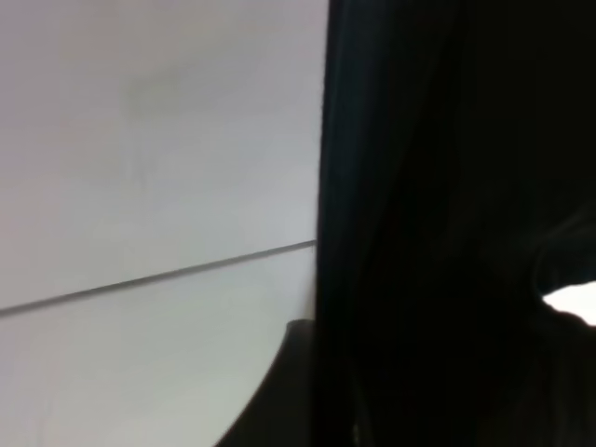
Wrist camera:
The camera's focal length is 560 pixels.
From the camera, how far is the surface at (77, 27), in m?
0.265 m
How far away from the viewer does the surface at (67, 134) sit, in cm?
29.1 cm
